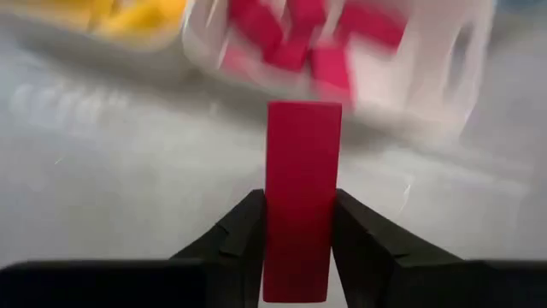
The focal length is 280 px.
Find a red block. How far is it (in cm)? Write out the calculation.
Position in the image: (301, 171)
Edges: (265, 201), (333, 203)
Size in the image = sqrt((333 - 265)^2 + (203 - 201)^2) = 68 px
Physical size: about 2.3 cm
Distance from the camera = focal length * physical size / size in the image = 280 * 2.3 / 68 = 9.5 cm
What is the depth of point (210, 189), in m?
0.243
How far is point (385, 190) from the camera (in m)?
0.253
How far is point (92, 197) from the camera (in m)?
0.235
